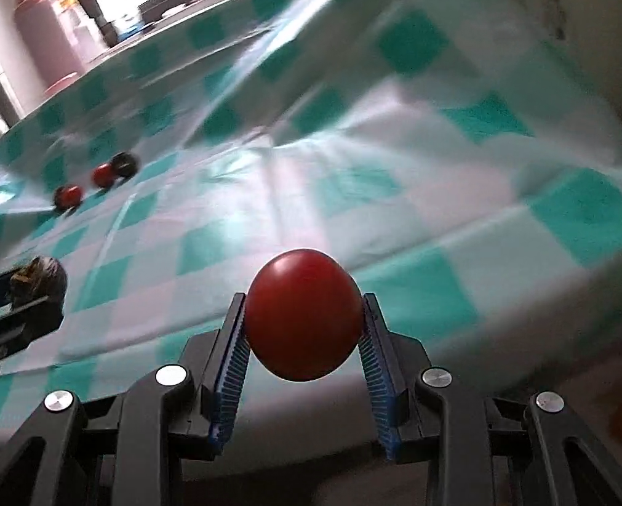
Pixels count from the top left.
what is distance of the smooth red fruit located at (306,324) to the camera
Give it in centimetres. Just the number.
10.0

